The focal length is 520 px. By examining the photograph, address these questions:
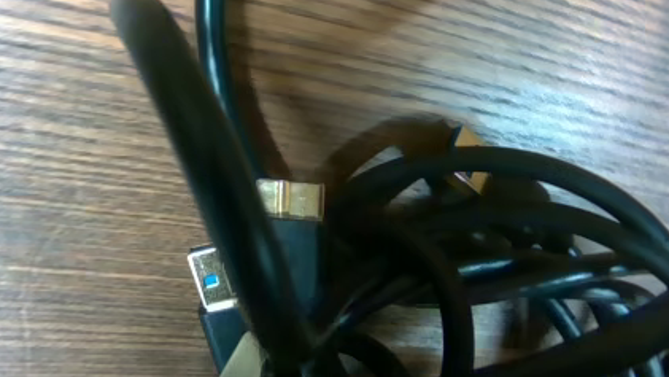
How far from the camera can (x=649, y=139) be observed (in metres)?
0.142

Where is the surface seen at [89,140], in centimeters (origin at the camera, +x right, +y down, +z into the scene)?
(-4.8, -0.9, 9.6)

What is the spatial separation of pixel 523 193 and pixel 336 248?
0.158 ft

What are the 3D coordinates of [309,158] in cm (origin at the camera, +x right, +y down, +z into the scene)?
(-0.6, -0.7, 11.3)

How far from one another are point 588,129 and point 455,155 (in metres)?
0.046

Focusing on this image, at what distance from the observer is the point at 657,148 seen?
5.68 inches

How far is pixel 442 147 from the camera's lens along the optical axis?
0.402 ft

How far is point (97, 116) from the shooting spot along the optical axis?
0.095 m

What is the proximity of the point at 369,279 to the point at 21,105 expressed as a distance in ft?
0.245

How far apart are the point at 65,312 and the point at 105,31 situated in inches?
2.36

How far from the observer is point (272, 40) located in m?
0.101

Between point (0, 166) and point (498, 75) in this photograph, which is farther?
point (498, 75)

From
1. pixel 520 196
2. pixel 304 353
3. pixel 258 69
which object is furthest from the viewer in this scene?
pixel 520 196

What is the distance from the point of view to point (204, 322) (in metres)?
0.107

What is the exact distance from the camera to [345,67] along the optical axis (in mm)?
108

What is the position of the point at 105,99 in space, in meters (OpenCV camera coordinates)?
(-0.044, -0.017, 0.095)

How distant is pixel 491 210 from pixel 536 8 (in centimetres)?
4.6

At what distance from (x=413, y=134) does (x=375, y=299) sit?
38 millimetres

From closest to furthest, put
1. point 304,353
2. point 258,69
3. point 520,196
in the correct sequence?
point 304,353, point 258,69, point 520,196

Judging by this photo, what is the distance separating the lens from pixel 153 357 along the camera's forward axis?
117 millimetres

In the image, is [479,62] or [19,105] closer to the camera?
[19,105]

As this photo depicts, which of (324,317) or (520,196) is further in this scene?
(520,196)

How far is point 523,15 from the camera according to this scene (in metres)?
0.118
